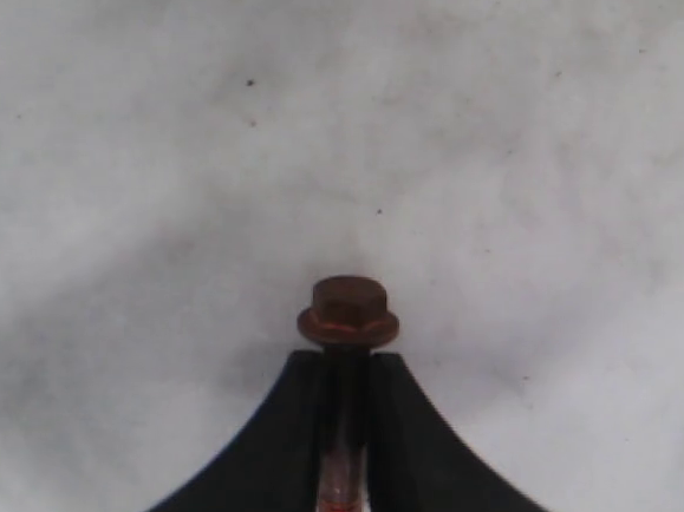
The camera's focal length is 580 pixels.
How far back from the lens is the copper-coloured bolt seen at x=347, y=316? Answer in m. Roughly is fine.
Approximately 0.11 m.
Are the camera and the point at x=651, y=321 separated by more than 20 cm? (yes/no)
No.
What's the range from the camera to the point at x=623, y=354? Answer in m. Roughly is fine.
Approximately 0.15 m.
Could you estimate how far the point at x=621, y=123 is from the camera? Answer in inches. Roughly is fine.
Approximately 5 in.
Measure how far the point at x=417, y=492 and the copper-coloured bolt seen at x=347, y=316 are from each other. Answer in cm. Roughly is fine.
Approximately 4 cm.
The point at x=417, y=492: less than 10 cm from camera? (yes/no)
Yes.
